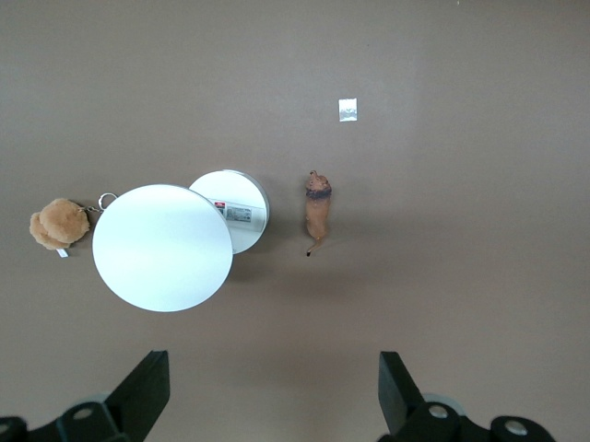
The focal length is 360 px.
If we only count the gripper's forward direction, how far is the white round stand located at (162,239) from the fingertips?
a) 0.702 m
b) 0.247 m
c) 0.416 m
d) 0.146 m
d) 0.146 m
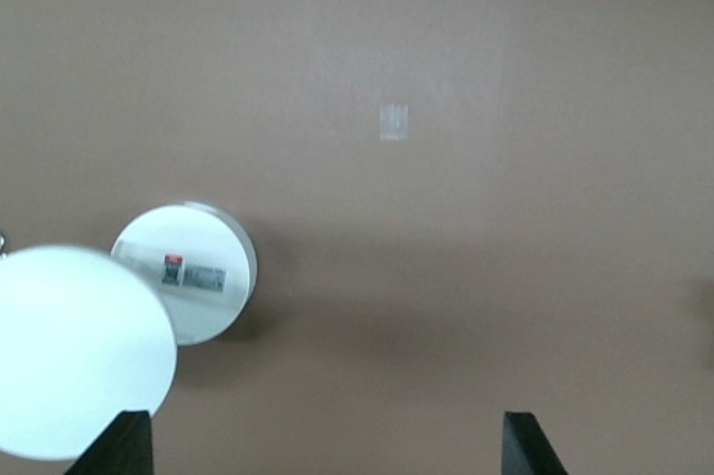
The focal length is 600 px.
If we only count the gripper's forward direction, how far is the white round stand located at (56,340) from the fingertips?
a) 0.140 m
b) 0.245 m
c) 0.080 m
a) 0.140 m
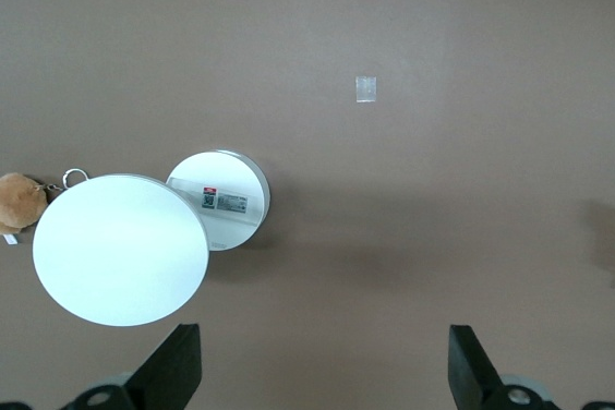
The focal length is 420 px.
If we only count the gripper's forward direction, how far is the white round stand located at (122,245) from the fingertips?
a) 0.087 m
b) 0.054 m
c) 0.140 m
c) 0.140 m
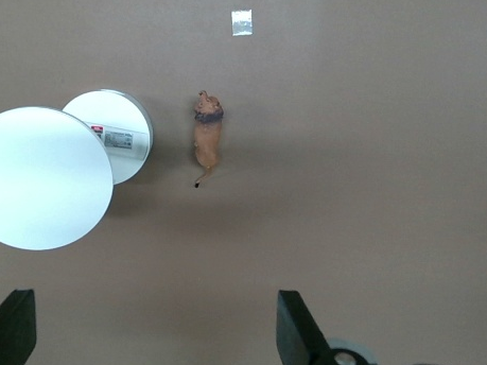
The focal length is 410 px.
If we only count the gripper's forward direction, how far is the white round stand located at (35,179) from the fingertips?
a) 0.155 m
b) 0.315 m
c) 0.076 m
a) 0.155 m
